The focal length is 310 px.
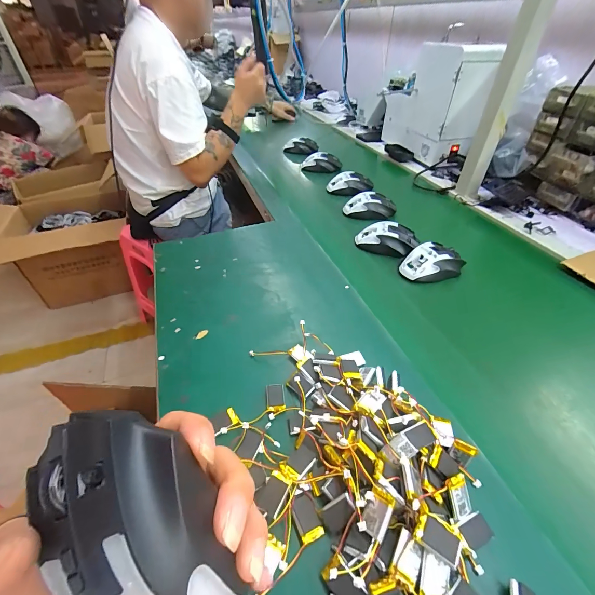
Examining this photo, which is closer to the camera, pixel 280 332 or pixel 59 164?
pixel 280 332

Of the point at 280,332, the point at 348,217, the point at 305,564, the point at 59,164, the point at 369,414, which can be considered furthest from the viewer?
the point at 59,164

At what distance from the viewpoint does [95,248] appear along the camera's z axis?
4.714ft

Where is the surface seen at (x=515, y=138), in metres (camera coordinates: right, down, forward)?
(0.536, -0.391, 0.757)

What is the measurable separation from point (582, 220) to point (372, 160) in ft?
2.226

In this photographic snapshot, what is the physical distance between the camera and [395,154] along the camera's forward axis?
0.960 metres

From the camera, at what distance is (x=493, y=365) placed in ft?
2.364

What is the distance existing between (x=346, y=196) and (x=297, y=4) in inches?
84.23

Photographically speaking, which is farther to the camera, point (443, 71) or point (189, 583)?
point (443, 71)

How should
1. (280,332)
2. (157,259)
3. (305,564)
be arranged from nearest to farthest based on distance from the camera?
(305,564)
(280,332)
(157,259)

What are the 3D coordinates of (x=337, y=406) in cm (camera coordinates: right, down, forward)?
(4.1, 11.2, 31.5)

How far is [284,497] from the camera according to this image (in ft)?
0.849

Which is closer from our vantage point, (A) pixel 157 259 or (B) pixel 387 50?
(A) pixel 157 259

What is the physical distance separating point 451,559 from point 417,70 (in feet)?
3.716

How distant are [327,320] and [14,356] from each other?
1.628 meters

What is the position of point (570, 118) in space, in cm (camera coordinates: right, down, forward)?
(56.2, -36.8, 63.2)

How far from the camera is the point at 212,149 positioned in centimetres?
90.4

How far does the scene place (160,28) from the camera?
2.785ft

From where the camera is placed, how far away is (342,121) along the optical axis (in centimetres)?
127.6

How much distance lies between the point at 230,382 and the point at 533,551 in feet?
1.069

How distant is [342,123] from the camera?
1274 mm

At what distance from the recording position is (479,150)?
707 mm

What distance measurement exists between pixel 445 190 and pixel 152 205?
0.878 meters
